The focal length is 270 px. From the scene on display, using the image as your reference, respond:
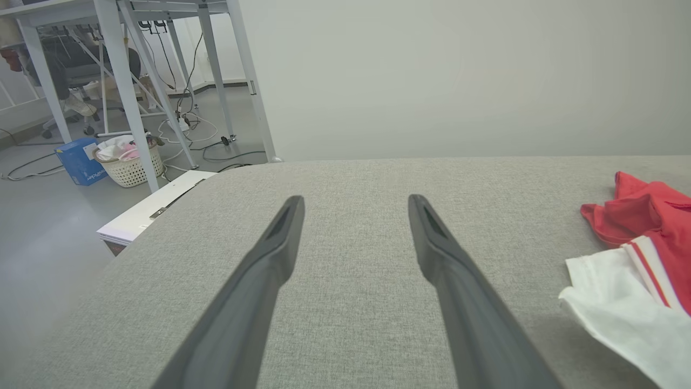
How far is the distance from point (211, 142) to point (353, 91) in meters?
1.33

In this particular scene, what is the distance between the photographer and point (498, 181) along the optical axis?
34.9 centimetres

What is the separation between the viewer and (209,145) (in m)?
1.61

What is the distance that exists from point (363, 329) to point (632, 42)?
2.358 ft

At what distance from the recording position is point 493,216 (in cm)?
28.9

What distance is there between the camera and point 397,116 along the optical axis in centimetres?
63.8

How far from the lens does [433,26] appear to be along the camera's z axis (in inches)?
20.55

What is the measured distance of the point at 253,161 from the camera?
138.1 centimetres

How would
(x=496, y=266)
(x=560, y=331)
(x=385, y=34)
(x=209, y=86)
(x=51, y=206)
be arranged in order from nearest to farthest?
1. (x=560, y=331)
2. (x=496, y=266)
3. (x=385, y=34)
4. (x=51, y=206)
5. (x=209, y=86)

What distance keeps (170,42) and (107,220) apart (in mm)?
1942

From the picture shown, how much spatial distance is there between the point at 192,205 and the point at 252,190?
9.2 centimetres

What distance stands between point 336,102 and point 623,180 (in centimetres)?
53.2

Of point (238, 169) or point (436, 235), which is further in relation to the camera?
point (238, 169)

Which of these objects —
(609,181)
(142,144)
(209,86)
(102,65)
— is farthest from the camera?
(209,86)

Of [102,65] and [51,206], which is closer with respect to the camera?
[51,206]

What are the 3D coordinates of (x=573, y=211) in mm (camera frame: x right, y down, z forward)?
(253, 28, 285)

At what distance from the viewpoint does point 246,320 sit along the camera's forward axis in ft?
0.20

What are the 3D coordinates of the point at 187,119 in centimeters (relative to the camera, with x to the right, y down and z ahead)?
(-115.2, -48.5, 190.4)

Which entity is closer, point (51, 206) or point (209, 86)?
point (51, 206)

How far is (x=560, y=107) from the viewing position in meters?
0.56

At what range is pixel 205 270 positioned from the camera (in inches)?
10.62

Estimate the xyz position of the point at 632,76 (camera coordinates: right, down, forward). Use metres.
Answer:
(0.586, -0.224, 0.505)

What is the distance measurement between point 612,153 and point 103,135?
107.99 inches
